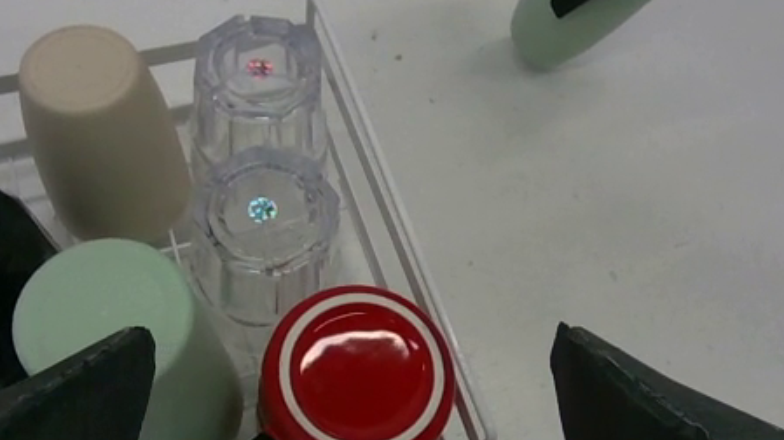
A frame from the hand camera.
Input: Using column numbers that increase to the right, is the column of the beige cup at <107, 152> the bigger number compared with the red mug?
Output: No.
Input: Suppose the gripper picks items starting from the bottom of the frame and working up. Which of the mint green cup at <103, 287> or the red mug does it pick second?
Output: The mint green cup.
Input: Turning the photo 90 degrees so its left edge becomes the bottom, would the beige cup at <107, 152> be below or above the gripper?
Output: Below.
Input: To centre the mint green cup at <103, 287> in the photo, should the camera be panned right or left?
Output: Left.
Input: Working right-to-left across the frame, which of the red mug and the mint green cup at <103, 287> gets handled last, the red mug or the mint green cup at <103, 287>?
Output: The mint green cup.
